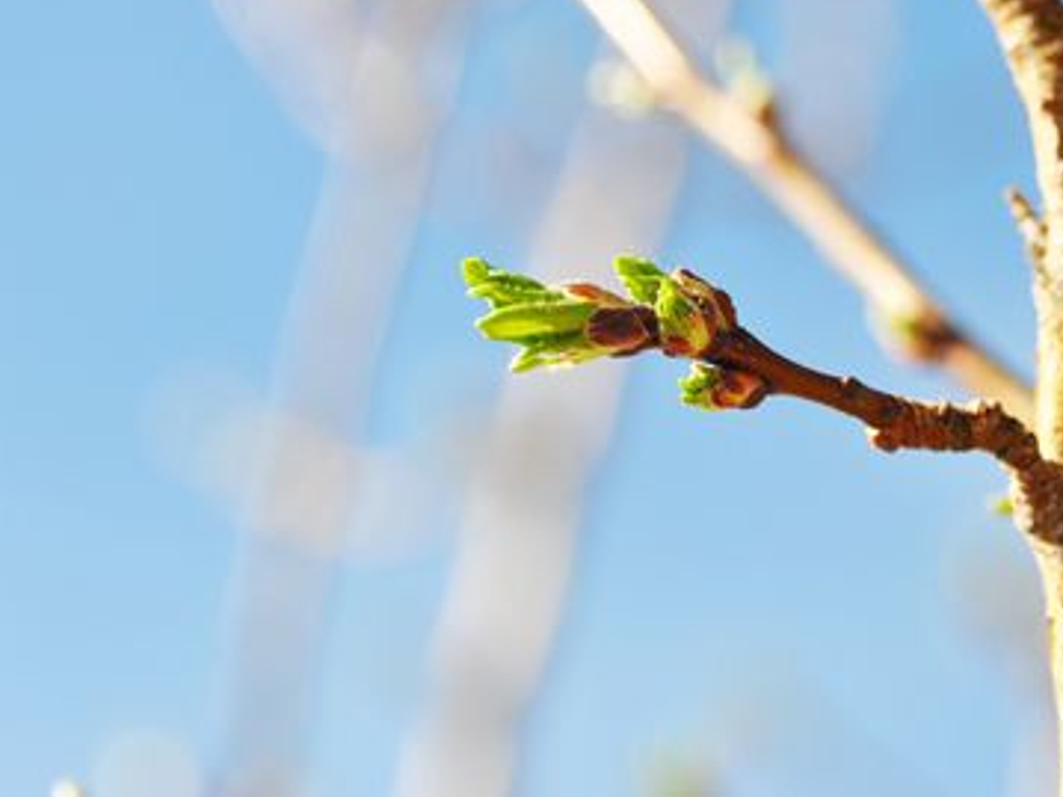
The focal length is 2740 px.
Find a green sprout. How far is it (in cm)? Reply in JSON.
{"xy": [614, 324], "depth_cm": 22.0}
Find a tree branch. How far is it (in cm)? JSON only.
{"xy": [759, 371], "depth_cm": 22.0}
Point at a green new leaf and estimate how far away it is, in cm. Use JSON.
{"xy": [534, 321], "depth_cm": 22.2}
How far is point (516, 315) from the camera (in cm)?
22.1
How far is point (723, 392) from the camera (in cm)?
22.3
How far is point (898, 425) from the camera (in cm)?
22.7
